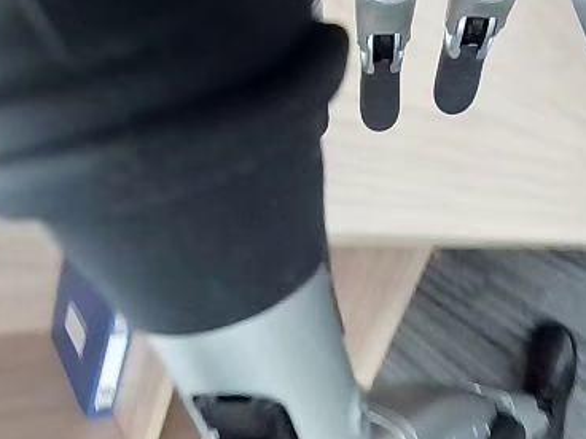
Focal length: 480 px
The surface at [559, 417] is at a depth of 63.5 cm.
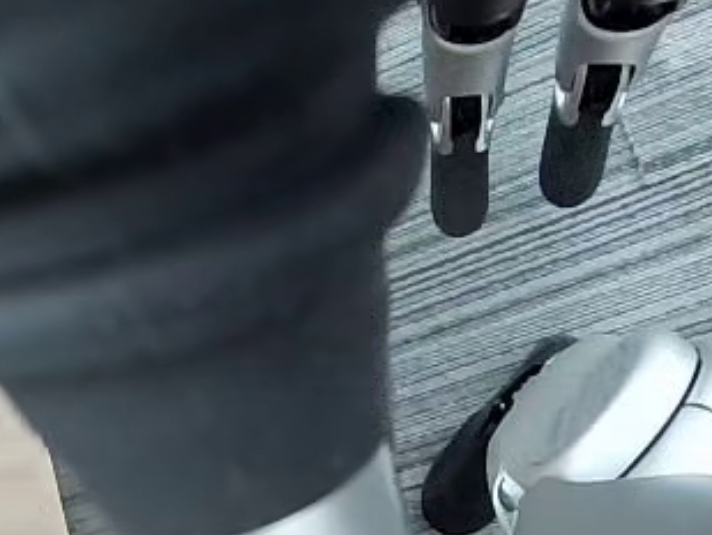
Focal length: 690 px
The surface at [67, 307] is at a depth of 4.5 cm.
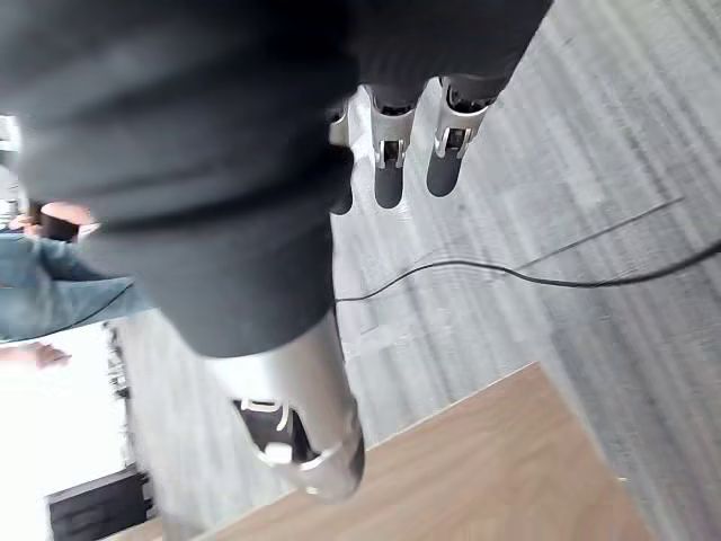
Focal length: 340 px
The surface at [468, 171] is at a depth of 67.7 cm.
